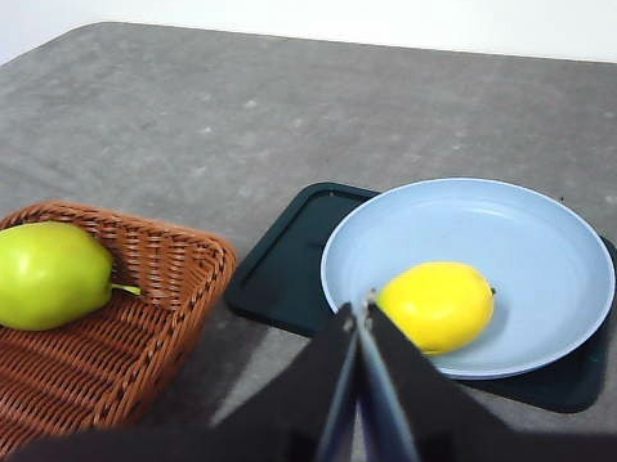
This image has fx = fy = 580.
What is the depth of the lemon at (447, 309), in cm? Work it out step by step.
Physical size ≈ 5.5 cm
Opposite edges: (410, 269), (474, 338)
Size in the image = √((474 − 410)² + (338 − 269)²) = 94 px
Depth = focal length × physical size / size in the image = 580 × 5.5 / 94 = 33.9 cm
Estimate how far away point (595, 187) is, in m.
0.51
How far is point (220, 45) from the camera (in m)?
0.83
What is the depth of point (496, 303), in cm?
39.8
